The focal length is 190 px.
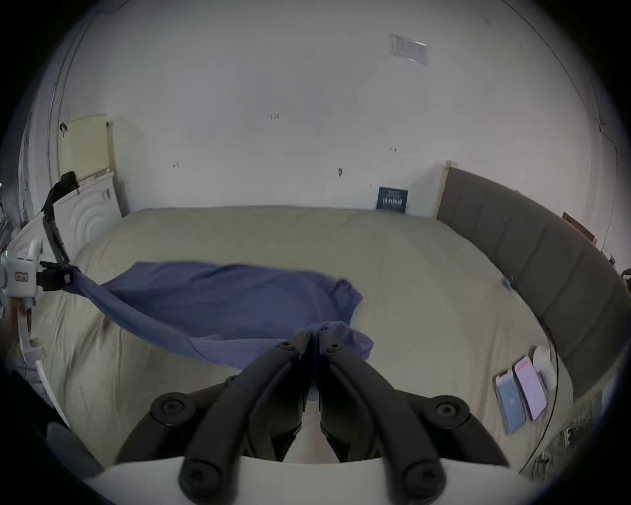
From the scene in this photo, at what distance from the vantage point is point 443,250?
22.33 inches

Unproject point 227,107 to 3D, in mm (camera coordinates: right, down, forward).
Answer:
(-448, -738, 693)

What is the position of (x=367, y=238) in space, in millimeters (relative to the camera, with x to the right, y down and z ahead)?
(181, -50, 635)

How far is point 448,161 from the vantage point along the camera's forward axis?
0.781 meters

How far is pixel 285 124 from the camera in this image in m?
0.763

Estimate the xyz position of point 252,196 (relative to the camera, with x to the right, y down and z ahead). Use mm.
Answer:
(-347, -307, 957)

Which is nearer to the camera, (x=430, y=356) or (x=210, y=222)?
(x=430, y=356)

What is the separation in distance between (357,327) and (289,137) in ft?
2.859

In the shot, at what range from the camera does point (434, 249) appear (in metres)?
0.578

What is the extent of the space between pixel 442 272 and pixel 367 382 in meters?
0.537

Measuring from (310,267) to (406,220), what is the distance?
0.582 m

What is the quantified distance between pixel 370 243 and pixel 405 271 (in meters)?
0.167

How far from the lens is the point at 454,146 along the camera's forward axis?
763 millimetres

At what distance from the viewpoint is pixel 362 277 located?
45.3cm

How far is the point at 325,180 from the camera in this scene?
3.011 feet

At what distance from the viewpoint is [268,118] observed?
74.3 cm

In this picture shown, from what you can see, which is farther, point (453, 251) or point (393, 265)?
point (453, 251)

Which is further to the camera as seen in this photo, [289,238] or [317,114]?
[317,114]

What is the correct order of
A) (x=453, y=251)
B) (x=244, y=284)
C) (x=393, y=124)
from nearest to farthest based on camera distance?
(x=244, y=284), (x=453, y=251), (x=393, y=124)

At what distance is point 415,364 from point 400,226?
608 mm

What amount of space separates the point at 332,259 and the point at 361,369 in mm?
452

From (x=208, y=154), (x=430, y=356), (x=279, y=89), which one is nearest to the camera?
(x=430, y=356)

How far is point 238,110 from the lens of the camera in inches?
27.93
